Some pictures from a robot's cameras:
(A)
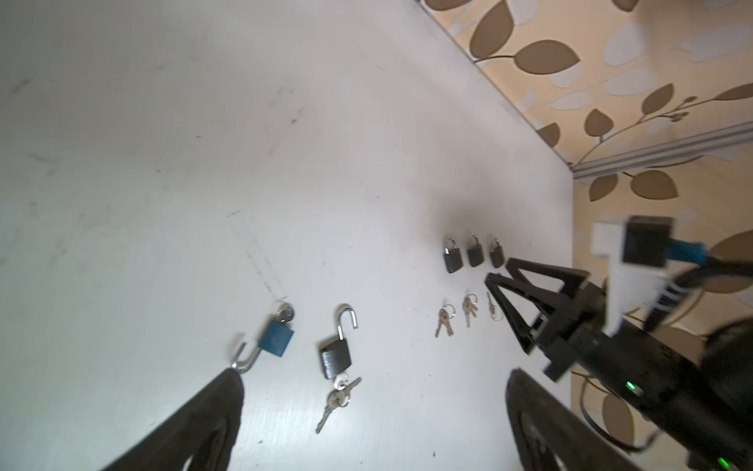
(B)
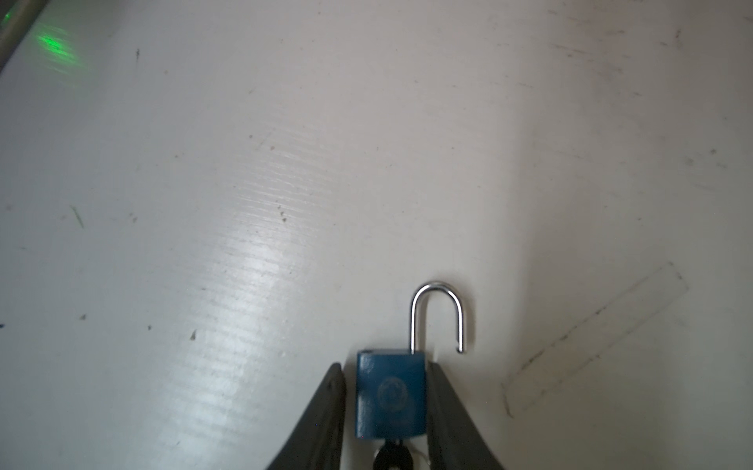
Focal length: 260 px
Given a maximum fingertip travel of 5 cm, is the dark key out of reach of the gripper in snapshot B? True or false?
false
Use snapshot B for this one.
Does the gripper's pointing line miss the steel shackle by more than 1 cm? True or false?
true
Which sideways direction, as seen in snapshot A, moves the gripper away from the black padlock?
left
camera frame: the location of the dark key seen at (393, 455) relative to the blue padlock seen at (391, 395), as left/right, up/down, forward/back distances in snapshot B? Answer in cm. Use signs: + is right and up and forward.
0.1, -2.0, 0.1
